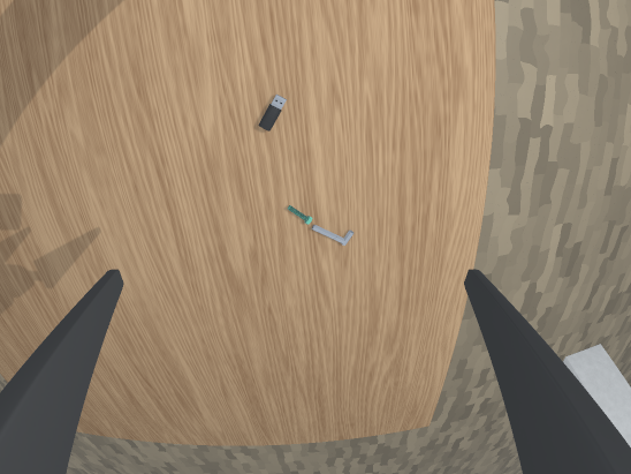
From the lens, the plug at [272, 113] is about 0.35 m away.
As the crow flies, the bolt at [301, 215] to the hex key at [333, 235] is 0.05 m.
Looking through the camera, the hex key at [333, 235] is about 0.44 m away.
The estimated depth of the bolt at [301, 215] from the camera is 0.42 m.
Between the spot at [360, 52] and the spot at [203, 437], the one closer to the camera is the spot at [360, 52].
